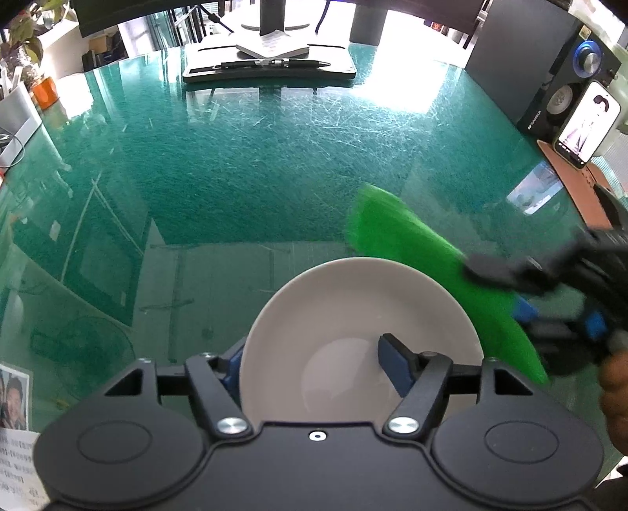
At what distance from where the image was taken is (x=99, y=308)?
16.1cm

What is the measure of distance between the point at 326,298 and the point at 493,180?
0.849 feet

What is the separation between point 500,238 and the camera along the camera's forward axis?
0.232m

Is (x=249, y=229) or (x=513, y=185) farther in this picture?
(x=513, y=185)

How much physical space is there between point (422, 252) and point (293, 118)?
0.202 meters

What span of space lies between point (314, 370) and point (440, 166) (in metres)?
0.236

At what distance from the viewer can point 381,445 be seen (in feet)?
0.176

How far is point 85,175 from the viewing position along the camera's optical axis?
20.8cm

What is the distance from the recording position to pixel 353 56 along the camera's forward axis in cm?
35.5

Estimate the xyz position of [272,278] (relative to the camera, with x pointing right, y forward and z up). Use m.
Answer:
(-0.030, 0.188, -0.004)

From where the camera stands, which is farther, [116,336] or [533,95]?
[533,95]

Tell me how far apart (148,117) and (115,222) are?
14.4cm

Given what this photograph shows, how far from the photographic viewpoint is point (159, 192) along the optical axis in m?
0.207

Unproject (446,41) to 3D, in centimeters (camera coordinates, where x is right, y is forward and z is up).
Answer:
(38.5, 61.1, 69.6)

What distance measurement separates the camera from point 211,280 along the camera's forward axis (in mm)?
182

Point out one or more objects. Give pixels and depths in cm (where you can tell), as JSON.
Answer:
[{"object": "phone", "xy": [586, 124]}, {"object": "black speaker", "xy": [561, 74]}, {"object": "green glass table", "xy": [255, 165]}, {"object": "white bowl", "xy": [353, 310], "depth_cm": 13.3}, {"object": "photo card", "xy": [14, 397]}]

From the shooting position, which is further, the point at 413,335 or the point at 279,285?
the point at 279,285

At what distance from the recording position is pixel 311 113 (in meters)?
0.270
